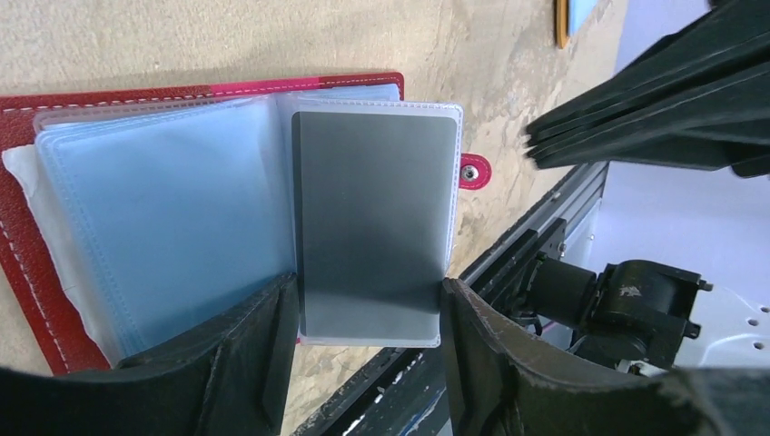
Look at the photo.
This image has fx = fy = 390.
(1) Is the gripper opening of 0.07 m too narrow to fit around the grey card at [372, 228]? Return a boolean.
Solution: False
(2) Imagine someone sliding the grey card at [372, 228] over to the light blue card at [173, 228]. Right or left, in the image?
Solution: Left
